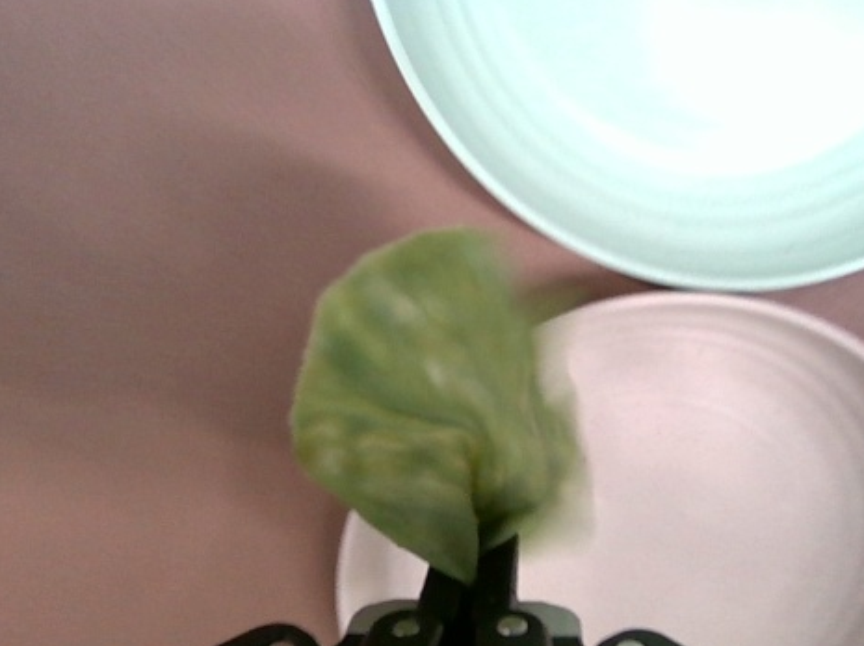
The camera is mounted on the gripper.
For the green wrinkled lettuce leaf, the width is 6.1 cm.
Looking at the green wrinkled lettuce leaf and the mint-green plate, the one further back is the mint-green plate.
